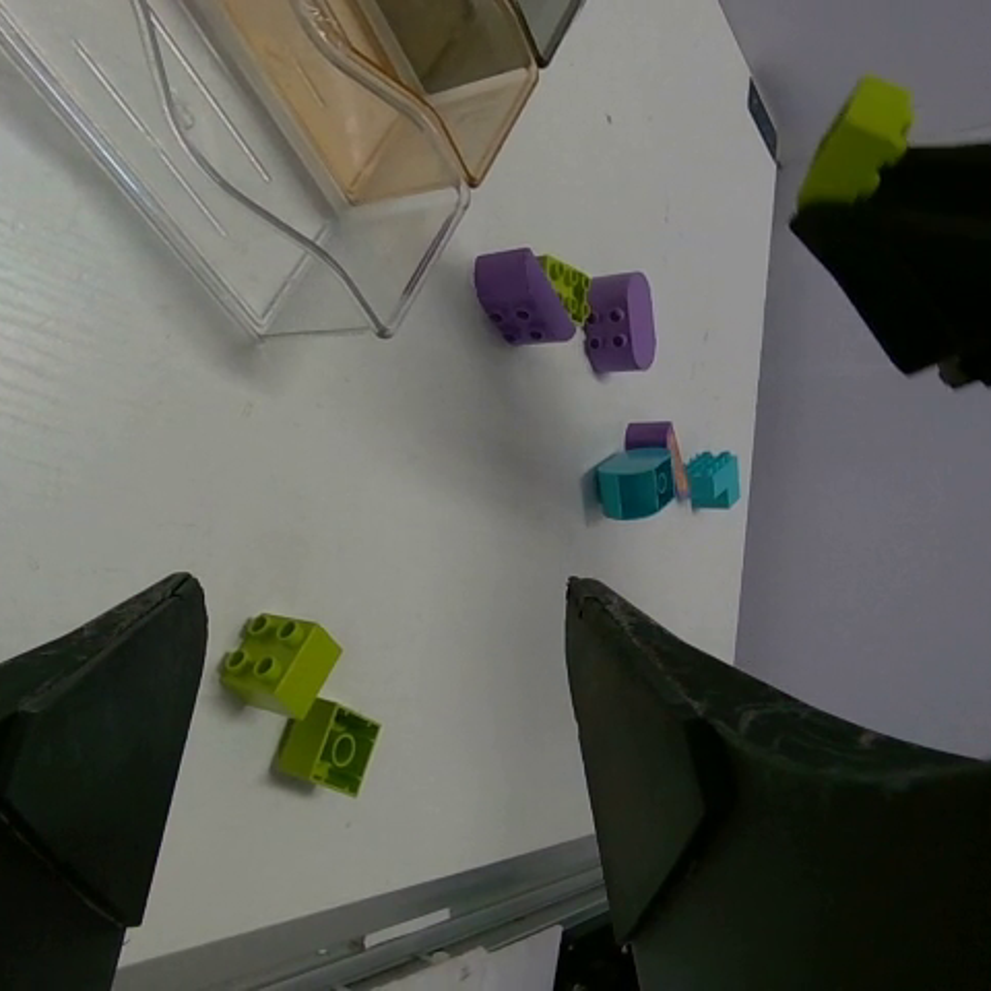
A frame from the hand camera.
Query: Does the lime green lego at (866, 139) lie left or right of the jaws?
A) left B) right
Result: B
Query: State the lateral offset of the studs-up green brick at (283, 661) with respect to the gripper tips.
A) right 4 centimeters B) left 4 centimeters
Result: B
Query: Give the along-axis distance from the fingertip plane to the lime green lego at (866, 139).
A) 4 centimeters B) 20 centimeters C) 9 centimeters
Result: B
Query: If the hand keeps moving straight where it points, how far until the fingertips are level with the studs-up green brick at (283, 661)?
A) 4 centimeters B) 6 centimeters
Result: B
